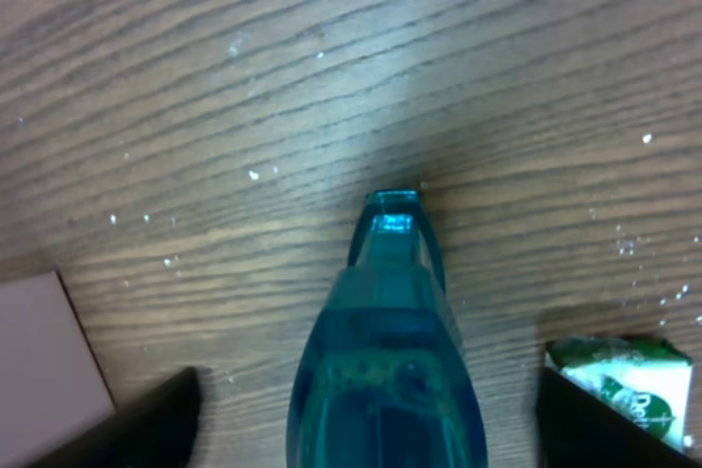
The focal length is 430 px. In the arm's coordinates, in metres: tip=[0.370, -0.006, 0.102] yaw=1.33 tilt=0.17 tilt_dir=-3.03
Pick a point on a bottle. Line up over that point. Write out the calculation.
Bottle: pixel (383, 412)
Spot straight below the gripper: (377, 245)
Error right in the picture ≈ 0.005 m
Error up in the picture ≈ 0.015 m (as if seen from straight overhead; perspective puts the point's pixel below the landing spot)
Picture right, in the arm's axes = (cos(yaw), sin(yaw)) = (cos(1.33), sin(1.33)) = (0.238, 0.971)
Picture up, in the arm's axes = (-sin(yaw), cos(yaw)) = (-0.971, 0.238)
Move = error right × picture right + error up × picture up = 0.005 × (0.238, 0.971) + 0.015 × (-0.971, 0.238) = (-0.013, 0.008) m
Goal = tip + move = (0.370, -0.006) + (-0.013, 0.008) = (0.357, 0.002) m
Length of the move = √((-0.013)² + 0.008²) = 0.015 m
Lined up before the move (within 0.02 m)? 0.015 < 0.02, so yes
